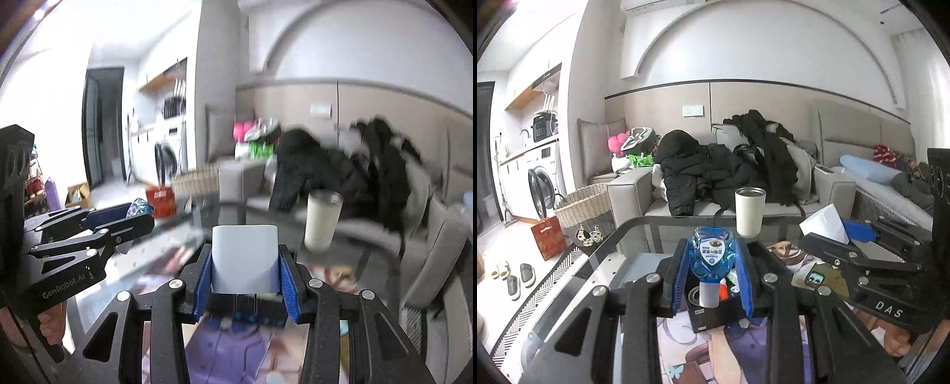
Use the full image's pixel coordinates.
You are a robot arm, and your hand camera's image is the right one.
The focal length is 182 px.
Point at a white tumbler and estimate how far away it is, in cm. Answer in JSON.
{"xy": [750, 211], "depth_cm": 47.0}
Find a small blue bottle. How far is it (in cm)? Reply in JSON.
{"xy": [712, 254], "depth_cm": 11.2}
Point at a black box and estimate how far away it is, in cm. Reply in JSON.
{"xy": [713, 313], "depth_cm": 21.5}
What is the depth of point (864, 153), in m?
1.213
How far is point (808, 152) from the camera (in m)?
1.236
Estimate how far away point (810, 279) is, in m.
0.308
